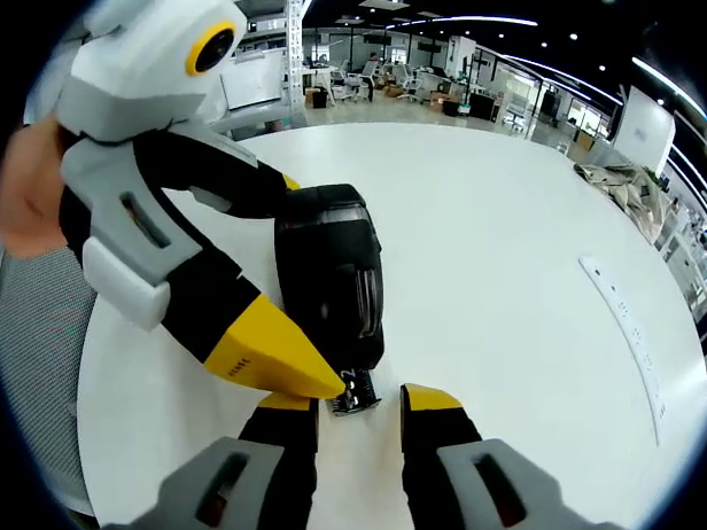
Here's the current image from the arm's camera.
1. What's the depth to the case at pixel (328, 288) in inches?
The depth is 3.6 inches.
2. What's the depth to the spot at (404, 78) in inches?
The depth is 147.1 inches.
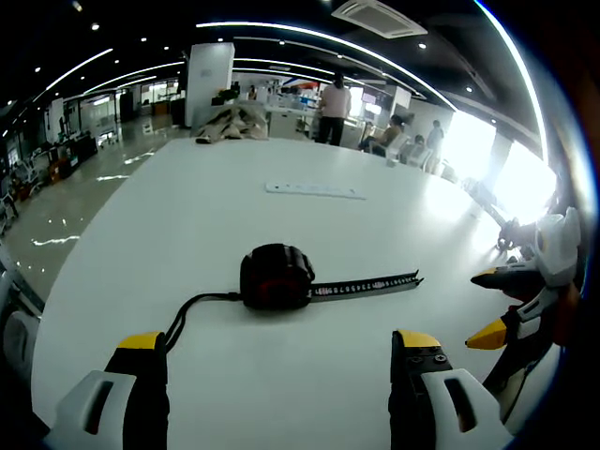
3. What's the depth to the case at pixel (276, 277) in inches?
The depth is 8.0 inches.
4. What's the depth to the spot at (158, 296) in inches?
The depth is 9.0 inches.
